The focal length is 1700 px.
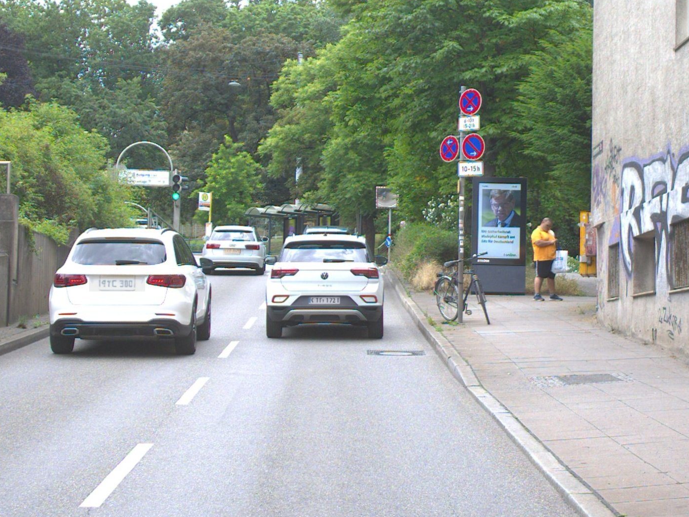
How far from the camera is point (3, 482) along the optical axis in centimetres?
1077

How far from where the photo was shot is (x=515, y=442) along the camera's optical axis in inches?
512

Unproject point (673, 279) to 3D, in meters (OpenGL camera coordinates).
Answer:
(4.00, -0.25, -20.65)

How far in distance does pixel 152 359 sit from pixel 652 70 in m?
7.63

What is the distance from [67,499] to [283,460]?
6.94 feet

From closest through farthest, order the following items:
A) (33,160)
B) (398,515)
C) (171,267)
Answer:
(398,515), (171,267), (33,160)

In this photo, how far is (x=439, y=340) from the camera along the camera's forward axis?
2528 cm

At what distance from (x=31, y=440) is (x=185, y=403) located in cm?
312

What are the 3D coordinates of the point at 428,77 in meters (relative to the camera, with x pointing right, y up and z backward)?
(1.97, 4.21, -39.79)

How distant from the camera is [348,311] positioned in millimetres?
24374

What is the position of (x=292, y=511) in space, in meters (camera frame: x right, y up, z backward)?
(-0.29, -1.43, -9.68)

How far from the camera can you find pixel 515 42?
38027mm

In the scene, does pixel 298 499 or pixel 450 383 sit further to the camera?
pixel 450 383

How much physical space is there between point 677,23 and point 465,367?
507 centimetres

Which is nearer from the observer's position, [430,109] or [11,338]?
[11,338]

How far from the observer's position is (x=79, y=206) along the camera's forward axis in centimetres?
3389

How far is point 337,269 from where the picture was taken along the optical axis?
960 inches

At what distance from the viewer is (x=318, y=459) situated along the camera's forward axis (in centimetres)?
1187

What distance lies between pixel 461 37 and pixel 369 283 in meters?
15.1

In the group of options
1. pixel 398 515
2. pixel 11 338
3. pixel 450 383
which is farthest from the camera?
pixel 11 338

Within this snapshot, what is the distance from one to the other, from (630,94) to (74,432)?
12910 mm

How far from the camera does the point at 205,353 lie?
21.4m

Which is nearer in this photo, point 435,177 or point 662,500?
point 662,500
